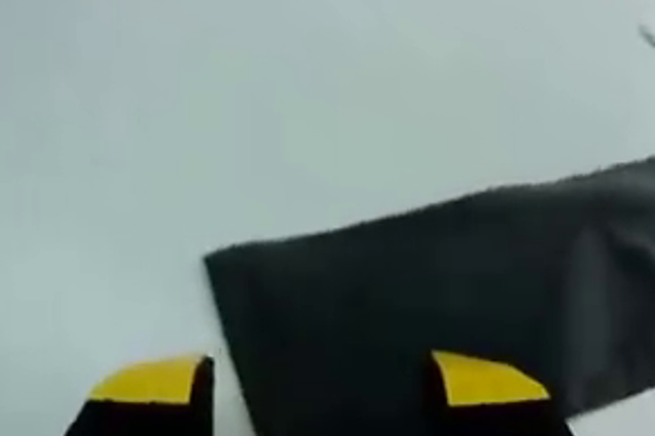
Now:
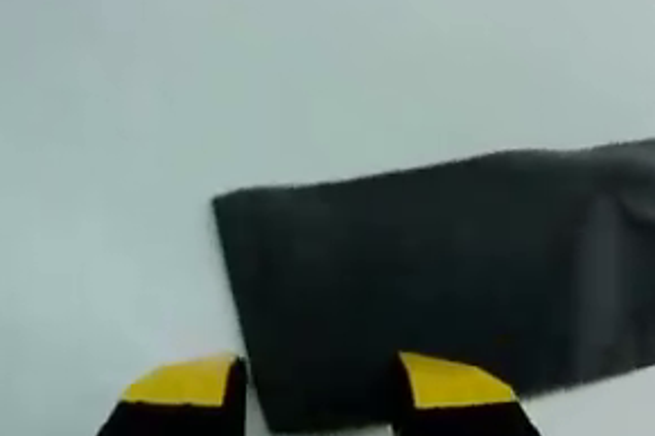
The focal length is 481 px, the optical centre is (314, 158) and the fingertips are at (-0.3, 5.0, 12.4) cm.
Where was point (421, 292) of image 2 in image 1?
[412, 338]
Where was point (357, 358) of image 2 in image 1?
[351, 406]
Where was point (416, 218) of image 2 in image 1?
[406, 262]
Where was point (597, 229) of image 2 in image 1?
[584, 262]
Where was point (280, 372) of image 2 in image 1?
[279, 427]
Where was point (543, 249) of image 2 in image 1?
[532, 285]
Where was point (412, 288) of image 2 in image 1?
[403, 334]
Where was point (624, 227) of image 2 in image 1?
[610, 257]
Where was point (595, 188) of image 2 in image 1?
[580, 220]
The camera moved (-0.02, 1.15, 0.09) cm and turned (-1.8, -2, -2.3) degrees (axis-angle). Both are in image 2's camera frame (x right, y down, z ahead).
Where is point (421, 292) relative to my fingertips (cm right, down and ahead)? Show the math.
Same point in image 1: (412, 338)
Lens distortion: too large to triangulate
Depth: about 14.9 cm
Right of the camera: about 3.4 cm
Down from the camera: about 4.3 cm
Offset = (right, down, depth) - fingertips = (3.4, 4.3, 14.9) - (-0.3, 5.0, 12.4) = (3.7, -0.7, 2.5) cm
Between the fingers? no
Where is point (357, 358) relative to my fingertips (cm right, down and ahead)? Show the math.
Same point in image 1: (351, 406)
Lens distortion: too large to triangulate
Depth: about 13.4 cm
Right of the camera: about 1.3 cm
Down from the camera: about 5.9 cm
Offset = (right, down, depth) - fingertips = (1.3, 5.9, 13.4) - (-0.3, 5.0, 12.4) = (1.6, 0.9, 1.0) cm
Between the fingers? maybe
